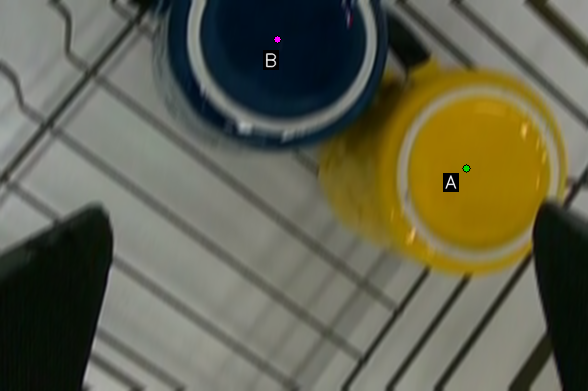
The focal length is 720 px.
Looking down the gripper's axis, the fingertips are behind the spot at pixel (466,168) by 0.09 m.
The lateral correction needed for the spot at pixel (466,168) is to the right.
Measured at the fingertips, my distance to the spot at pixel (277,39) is 0.12 m.
